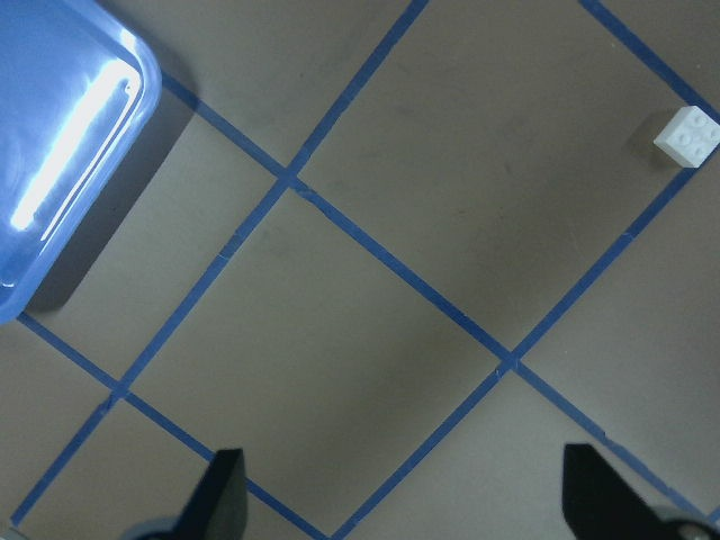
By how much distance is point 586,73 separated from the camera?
1.264 feet

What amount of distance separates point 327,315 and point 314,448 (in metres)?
0.123

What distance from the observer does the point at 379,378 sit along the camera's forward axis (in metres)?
0.445

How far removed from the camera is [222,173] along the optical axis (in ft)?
1.355

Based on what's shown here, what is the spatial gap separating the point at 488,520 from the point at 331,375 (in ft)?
0.645

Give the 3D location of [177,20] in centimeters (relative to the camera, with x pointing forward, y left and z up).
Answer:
(39.0, 13.8, 18.6)

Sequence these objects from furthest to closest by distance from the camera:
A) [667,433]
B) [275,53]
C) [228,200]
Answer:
1. [667,433]
2. [228,200]
3. [275,53]

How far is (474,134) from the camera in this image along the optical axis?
0.398 m

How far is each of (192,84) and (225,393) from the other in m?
0.254

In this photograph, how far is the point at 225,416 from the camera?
459 mm

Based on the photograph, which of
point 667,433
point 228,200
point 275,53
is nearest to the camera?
point 275,53

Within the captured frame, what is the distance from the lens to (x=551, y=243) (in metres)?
0.413

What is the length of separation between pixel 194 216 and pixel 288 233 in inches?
3.04

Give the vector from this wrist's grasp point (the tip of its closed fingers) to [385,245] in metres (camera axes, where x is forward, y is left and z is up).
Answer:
(0.260, -0.007, 0.077)

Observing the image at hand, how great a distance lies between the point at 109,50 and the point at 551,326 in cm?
40.8

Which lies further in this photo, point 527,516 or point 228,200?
point 527,516

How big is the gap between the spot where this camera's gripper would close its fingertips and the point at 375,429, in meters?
0.306

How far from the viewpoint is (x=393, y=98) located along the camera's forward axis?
1.297ft

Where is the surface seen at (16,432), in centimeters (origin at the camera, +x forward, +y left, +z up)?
(47.2, 31.4, -14.7)

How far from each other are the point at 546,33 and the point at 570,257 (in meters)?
0.169

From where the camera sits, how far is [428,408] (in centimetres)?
44.9

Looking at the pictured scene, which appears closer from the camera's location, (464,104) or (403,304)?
(464,104)

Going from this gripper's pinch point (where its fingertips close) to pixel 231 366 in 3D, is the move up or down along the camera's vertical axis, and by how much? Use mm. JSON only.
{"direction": "down", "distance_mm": 25}

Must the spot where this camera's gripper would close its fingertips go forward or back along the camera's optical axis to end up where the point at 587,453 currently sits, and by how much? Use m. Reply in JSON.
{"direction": "back", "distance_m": 0.025}

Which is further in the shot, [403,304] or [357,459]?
[357,459]

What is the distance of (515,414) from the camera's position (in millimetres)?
447

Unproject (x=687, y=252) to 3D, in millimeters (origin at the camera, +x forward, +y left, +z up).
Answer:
(410, -256, 14)
